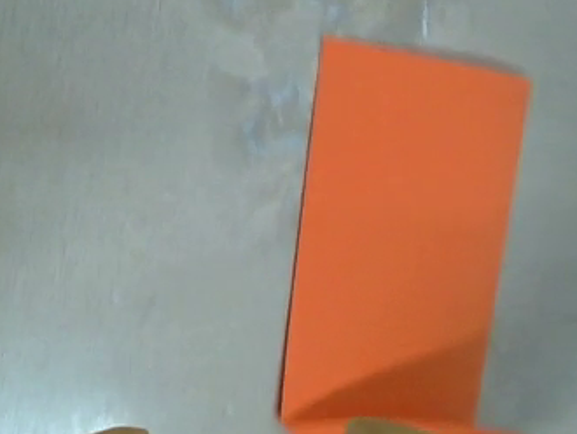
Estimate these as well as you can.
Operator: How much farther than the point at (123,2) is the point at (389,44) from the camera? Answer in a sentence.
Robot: From the camera, the point at (389,44) is more distant than the point at (123,2) by 5.6 cm.
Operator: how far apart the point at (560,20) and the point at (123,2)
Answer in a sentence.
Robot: The actual distance between the point at (560,20) and the point at (123,2) is close to 17.5 cm.
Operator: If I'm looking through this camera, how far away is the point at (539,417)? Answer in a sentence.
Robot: Measured from the camera, the point at (539,417) is 29.7 cm away.
